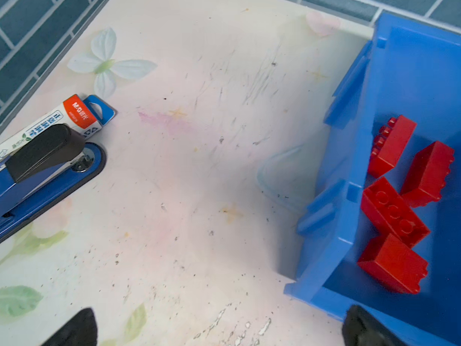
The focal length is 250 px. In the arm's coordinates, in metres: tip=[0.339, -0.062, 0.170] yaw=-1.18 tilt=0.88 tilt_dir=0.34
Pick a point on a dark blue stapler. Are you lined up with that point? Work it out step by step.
Dark blue stapler: at (51, 166)
Going straight down, the gripper lands at: (210, 293)
Offset right in the picture ≈ -0.157 m
Offset up in the picture ≈ 0.106 m
Picture right, in the arm's axes = (cos(yaw), sin(yaw)) = (cos(-1.18), sin(-1.18)) = (0.381, -0.925)
Picture up, in the arm's axes = (-sin(yaw), cos(yaw)) = (0.925, 0.381)
Move = offset right × picture right + offset up × picture up = -0.157 × (0.381, -0.925) + 0.106 × (0.925, 0.381) = (0.038, 0.186) m
Goal = tip + move = (0.339, -0.062) + (0.038, 0.186) = (0.377, 0.124) m
Distance to move = √(0.038² + 0.186²) = 0.190 m
Lined up (within 0.02 m)? 0.190 ≥ 0.02, so no
